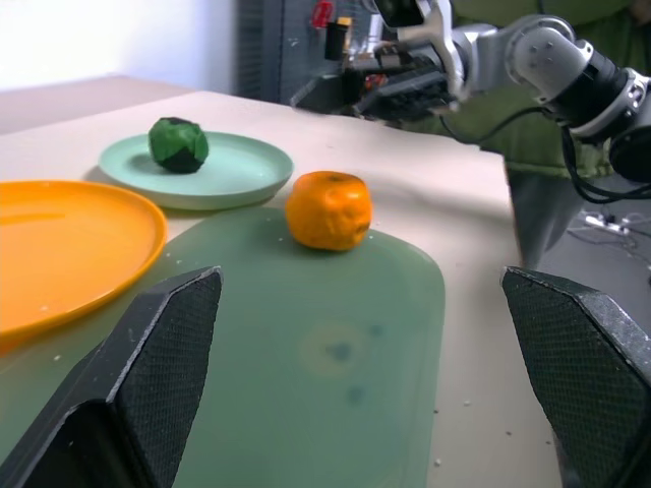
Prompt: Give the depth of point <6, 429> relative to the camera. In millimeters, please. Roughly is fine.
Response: 173 millimeters

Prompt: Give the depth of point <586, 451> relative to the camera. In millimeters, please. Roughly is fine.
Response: 70 millimeters

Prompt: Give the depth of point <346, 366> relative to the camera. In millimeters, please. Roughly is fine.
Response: 226 millimeters

